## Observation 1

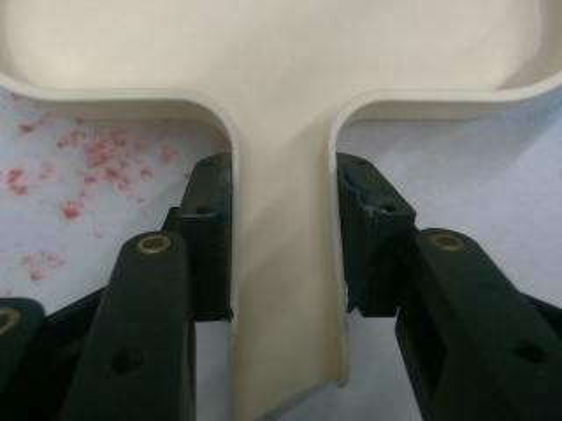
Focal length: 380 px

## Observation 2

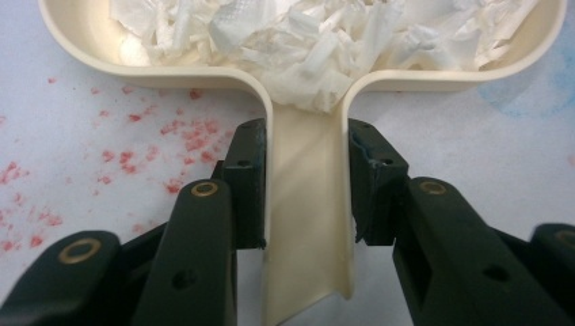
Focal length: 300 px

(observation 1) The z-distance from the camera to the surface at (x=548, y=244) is 4.6 inches.
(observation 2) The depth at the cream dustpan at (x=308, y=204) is 3.9 inches.
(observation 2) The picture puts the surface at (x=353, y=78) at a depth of 3.6 inches.
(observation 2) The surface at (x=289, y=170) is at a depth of 3.9 inches.
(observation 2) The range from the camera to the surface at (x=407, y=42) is 3.6 inches.
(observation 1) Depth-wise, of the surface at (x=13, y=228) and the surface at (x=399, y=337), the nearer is the surface at (x=399, y=337).
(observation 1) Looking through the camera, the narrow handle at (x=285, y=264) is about 3.9 inches away.
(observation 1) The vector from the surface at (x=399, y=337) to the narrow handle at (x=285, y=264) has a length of 1.4 inches.
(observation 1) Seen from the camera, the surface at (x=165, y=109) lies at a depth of 3.7 inches.
